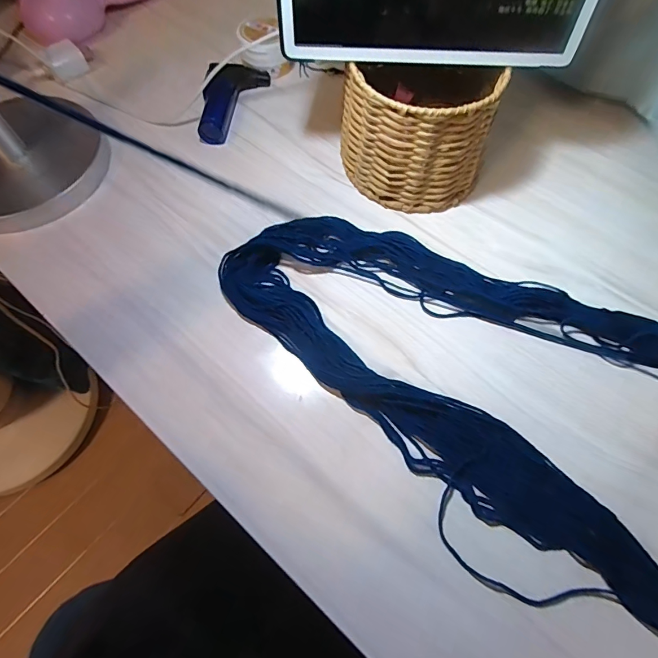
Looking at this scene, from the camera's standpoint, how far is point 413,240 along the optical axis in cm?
38.3

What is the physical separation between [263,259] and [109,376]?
6.40 inches

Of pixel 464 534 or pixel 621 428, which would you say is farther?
pixel 621 428

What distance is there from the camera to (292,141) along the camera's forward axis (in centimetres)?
46.1

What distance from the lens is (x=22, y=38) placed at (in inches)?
21.96

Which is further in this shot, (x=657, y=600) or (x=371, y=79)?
(x=371, y=79)

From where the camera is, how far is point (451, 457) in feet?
0.999

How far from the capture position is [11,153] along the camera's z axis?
1.380ft

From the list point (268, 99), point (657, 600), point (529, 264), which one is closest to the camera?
point (657, 600)

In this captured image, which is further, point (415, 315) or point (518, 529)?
point (415, 315)

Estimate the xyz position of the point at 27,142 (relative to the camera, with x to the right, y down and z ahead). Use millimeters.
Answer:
(-310, -192, 422)

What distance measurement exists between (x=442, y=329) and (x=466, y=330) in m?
0.020

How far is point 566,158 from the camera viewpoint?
0.444 metres

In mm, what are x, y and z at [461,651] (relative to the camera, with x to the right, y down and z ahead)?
(85, 207, 262)

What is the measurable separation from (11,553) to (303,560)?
1127 mm

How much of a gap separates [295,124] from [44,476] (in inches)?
43.25

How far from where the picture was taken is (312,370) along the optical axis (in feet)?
1.110

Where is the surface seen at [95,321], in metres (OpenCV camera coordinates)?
(-0.207, -0.007, 0.362)

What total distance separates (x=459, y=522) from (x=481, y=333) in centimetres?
15.1

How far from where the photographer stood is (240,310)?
361mm

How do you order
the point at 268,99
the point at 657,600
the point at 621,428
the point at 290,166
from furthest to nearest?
the point at 268,99 → the point at 290,166 → the point at 621,428 → the point at 657,600

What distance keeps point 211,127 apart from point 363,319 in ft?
0.910

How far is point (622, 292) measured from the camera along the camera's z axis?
365mm
